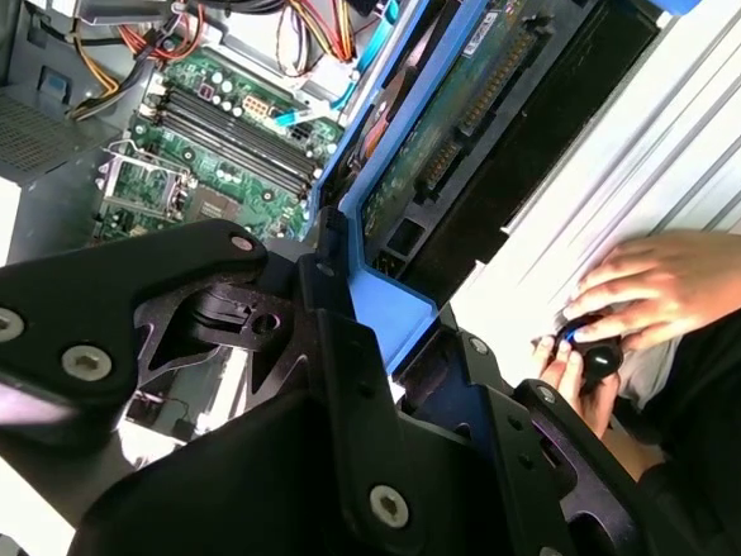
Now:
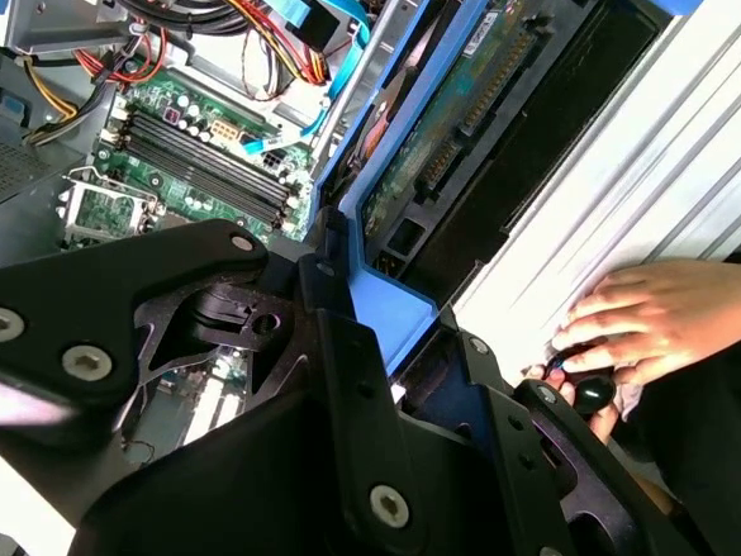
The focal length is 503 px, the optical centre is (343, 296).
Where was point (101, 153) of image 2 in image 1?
[138, 128]
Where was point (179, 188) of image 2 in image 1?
[210, 161]
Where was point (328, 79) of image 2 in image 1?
[355, 56]
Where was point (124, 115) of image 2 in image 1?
[162, 91]
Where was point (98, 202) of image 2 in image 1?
[133, 175]
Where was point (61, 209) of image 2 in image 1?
[100, 181]
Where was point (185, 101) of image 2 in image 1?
[219, 78]
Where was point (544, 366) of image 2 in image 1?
[554, 336]
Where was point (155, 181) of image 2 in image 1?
[187, 155]
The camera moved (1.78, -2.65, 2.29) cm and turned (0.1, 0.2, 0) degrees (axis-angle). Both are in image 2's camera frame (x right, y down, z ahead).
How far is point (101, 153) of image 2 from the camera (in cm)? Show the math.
Match in image 1: (138, 128)
Lens distortion: small
With the camera's turn undone = (138, 128) rotated by (-0.1, -0.2, 0) degrees = (136, 129)
Shift in x = 136 - 101 = 35 px
Pixels from centre = 136 - 343 = -207 px
Depth = (focal length * move right - pixels from centre * move ahead) / shift = (503 * 1.78 - (-207) * 2.29) / 35 = (895.34 - (-474.03)) / 35 = 1369.37 / 35 = 39.1 cm
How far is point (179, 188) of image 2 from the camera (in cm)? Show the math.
Match in image 1: (210, 161)
Lens distortion: small
With the camera's turn undone = (210, 161) rotated by (-0.1, -0.2, 0) degrees = (208, 162)
Shift in x = 208 - 179 = 29 px
Pixels from centre = 208 - 343 = -135 px
Depth = (focal length * move right - pixels from centre * move ahead) / shift = (503 * 1.78 - (-135) * 2.29) / 29 = (895.34 - (-309.15)) / 29 = 1204.49 / 29 = 41.5 cm
